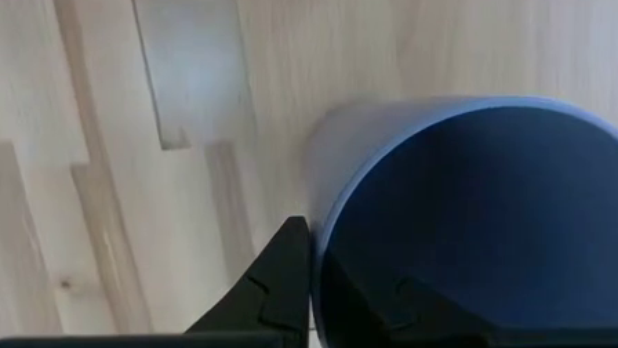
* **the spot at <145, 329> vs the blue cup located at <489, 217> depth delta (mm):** 133
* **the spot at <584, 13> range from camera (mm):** 257
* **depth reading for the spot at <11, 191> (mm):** 260
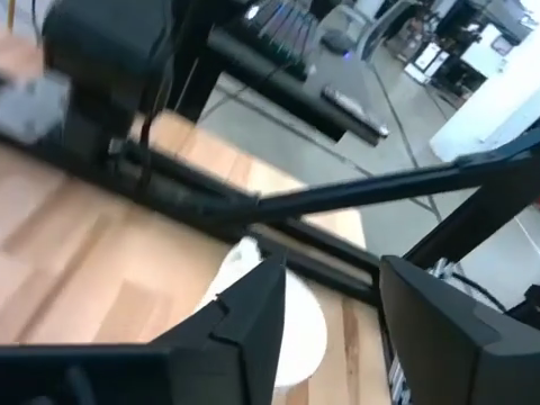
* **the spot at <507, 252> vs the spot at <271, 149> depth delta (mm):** 744
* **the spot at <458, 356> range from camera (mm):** 61
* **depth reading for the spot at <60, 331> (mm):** 257
